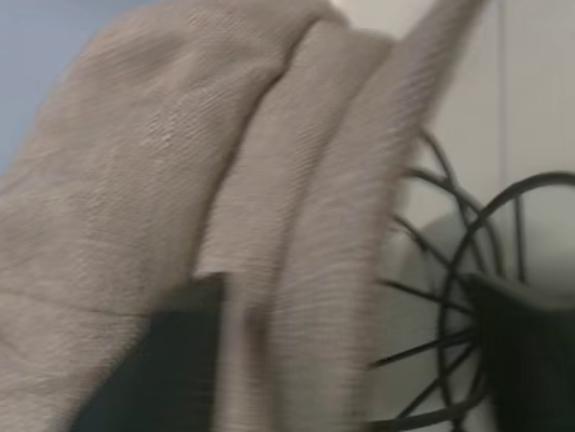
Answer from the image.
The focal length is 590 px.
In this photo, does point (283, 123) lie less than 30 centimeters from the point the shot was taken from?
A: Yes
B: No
A
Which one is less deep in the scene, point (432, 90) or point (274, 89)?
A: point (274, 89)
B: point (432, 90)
B
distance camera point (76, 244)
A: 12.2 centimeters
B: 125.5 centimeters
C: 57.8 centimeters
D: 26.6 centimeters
A
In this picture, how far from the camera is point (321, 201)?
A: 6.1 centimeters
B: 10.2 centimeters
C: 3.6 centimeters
B
